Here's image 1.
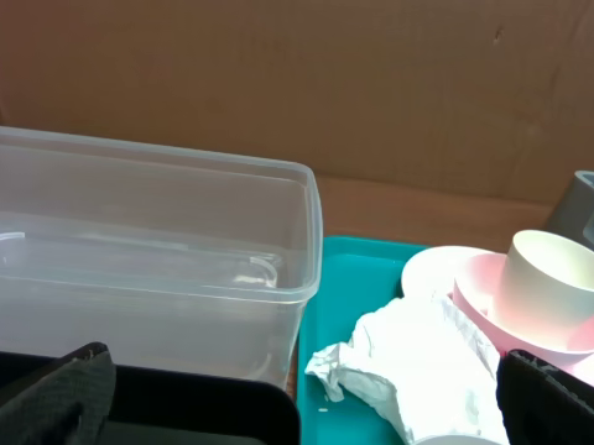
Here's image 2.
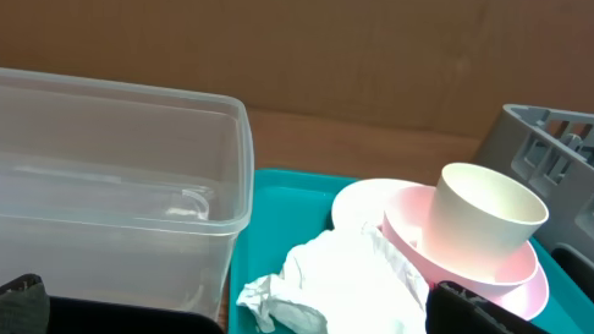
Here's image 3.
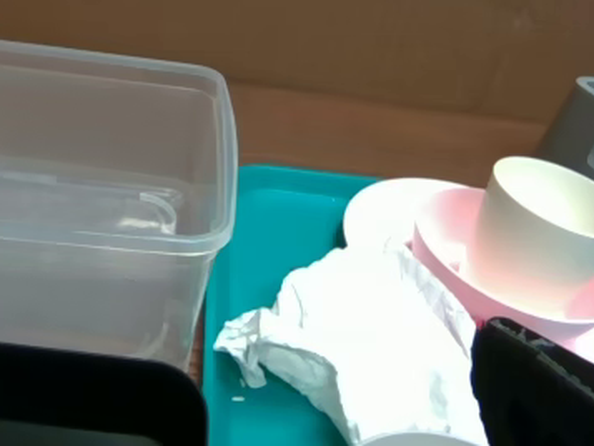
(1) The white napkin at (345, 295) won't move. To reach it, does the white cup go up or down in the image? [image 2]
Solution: down
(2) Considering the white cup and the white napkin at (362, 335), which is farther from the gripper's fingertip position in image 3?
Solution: the white cup
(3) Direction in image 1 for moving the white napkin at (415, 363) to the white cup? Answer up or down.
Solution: up
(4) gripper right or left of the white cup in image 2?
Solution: left
